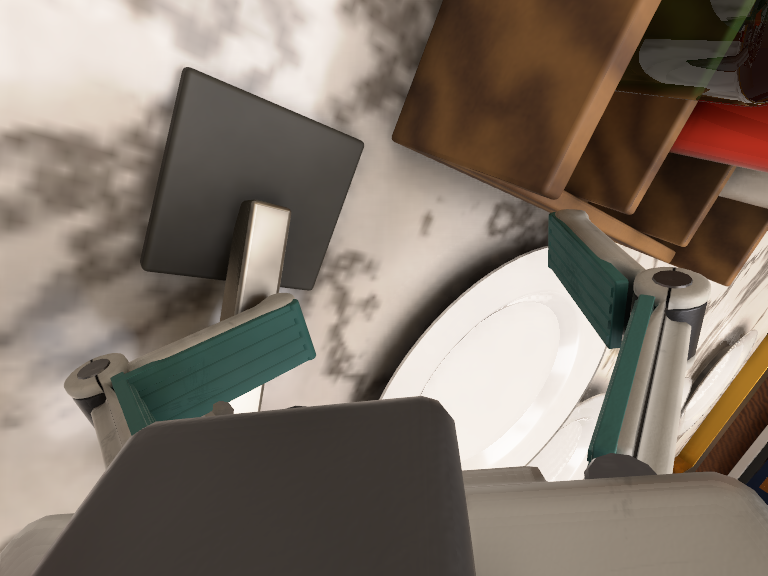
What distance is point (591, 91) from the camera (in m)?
0.117

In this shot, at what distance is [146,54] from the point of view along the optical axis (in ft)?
0.411

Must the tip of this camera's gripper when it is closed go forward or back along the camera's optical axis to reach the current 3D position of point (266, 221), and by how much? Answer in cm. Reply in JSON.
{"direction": "back", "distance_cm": 2.3}

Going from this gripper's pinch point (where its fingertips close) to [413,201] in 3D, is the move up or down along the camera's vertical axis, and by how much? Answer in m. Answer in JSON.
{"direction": "up", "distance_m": 0.036}

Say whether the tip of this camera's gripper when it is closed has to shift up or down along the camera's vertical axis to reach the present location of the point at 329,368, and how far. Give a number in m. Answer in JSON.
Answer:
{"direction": "down", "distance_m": 0.053}

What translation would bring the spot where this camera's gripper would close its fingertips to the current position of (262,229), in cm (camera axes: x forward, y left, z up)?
(-2.4, 5.0, 1.3)

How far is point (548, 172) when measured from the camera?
124mm

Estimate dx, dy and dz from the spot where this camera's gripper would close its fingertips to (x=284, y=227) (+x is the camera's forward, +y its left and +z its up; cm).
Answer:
(-1.8, 4.3, 1.4)

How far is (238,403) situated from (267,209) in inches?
2.81

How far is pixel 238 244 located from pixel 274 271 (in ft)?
0.053

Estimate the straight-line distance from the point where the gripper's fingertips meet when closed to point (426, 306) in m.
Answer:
0.085

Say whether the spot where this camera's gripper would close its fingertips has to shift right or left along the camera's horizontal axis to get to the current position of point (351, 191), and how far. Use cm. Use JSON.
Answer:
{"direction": "left", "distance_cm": 2.1}

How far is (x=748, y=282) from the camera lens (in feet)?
2.219

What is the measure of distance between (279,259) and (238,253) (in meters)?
0.015

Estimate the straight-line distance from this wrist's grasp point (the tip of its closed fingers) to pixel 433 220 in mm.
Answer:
61

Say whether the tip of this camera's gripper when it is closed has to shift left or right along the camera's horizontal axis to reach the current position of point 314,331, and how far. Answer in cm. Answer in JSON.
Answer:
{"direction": "left", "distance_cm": 4.2}

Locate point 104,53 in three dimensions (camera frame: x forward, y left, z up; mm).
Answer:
(120, 81, 68)

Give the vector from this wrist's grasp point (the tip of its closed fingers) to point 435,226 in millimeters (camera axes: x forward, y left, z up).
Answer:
(53, -22, 25)

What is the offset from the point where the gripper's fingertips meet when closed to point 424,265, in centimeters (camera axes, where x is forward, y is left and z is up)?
(6.2, -1.7, 0.5)

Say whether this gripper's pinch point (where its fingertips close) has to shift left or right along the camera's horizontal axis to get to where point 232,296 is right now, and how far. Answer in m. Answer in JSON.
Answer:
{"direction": "left", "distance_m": 0.061}
